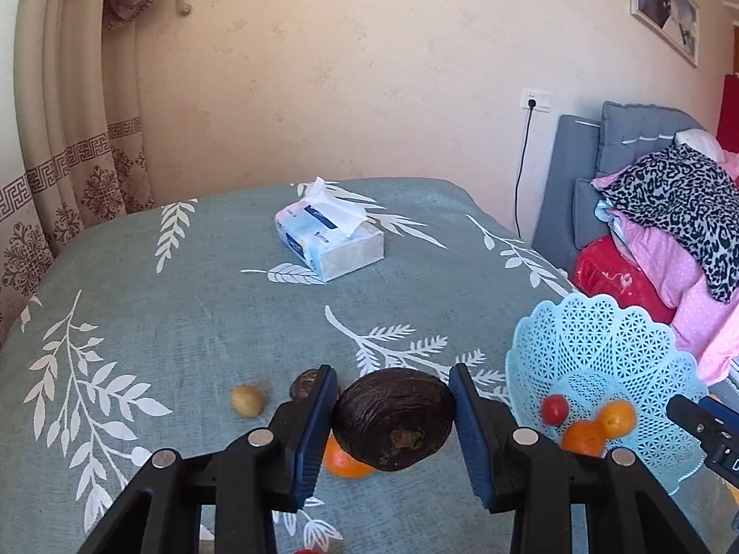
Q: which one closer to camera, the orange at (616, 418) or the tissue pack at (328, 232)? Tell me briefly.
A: The nearer one is the orange.
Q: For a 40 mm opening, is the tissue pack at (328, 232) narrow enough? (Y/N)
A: N.
